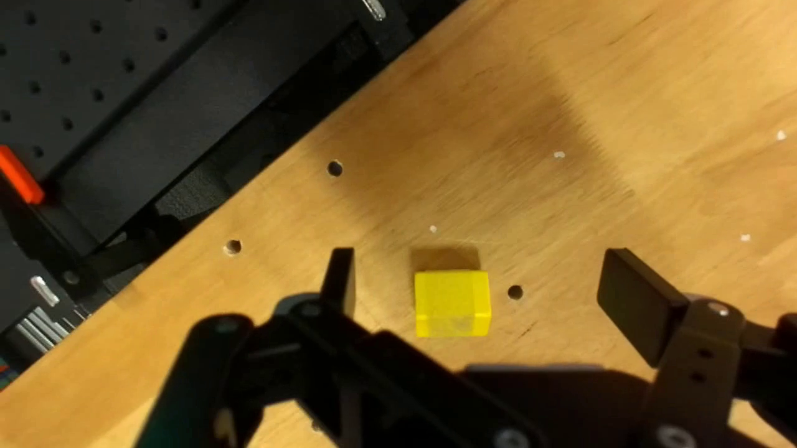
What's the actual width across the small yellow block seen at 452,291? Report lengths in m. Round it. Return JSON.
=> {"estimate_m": 0.04}
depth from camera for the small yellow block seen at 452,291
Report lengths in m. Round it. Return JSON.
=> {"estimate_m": 0.25}
